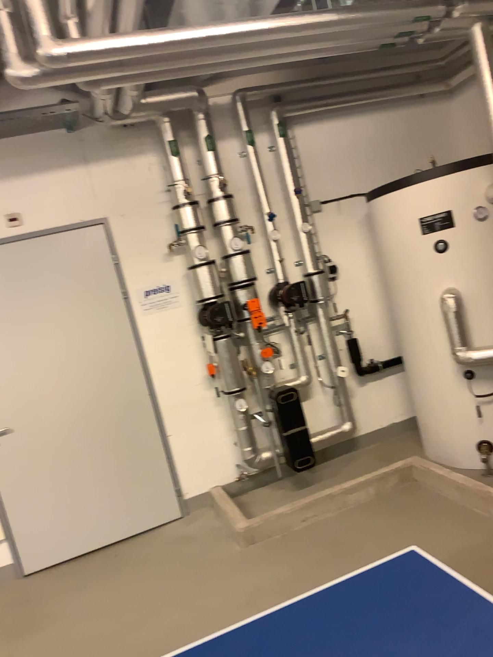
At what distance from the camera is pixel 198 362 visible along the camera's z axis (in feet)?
13.4

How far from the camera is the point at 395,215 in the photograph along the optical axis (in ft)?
11.9

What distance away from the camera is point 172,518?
3.96m

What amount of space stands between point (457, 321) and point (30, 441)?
2.92 m

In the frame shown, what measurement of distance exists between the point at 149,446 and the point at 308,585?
5.21 ft

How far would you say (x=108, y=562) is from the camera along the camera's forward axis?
360cm

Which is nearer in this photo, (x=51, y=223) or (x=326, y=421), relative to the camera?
(x=51, y=223)

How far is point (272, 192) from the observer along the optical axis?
13.8 ft

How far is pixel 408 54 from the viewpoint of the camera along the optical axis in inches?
168

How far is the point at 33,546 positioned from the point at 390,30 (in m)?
3.87

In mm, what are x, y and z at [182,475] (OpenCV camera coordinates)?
(-464, 1131, 4031)

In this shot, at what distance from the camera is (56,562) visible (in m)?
3.75

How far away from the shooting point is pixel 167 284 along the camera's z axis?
4000 millimetres

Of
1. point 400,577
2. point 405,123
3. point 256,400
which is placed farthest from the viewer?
point 405,123

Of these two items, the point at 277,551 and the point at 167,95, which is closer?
the point at 277,551

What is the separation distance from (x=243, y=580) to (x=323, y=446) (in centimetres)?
165

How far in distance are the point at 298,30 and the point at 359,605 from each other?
97.6 inches

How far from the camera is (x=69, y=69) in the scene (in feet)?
8.02

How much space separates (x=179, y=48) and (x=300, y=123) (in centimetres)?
195

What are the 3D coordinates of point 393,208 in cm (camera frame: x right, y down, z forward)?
(98, -76, 364)

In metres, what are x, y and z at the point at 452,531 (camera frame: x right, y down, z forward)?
(1.11, 1.13, 2.93)

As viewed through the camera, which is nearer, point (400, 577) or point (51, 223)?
point (400, 577)

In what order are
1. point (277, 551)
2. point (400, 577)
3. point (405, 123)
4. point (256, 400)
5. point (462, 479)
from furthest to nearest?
point (405, 123), point (256, 400), point (462, 479), point (277, 551), point (400, 577)
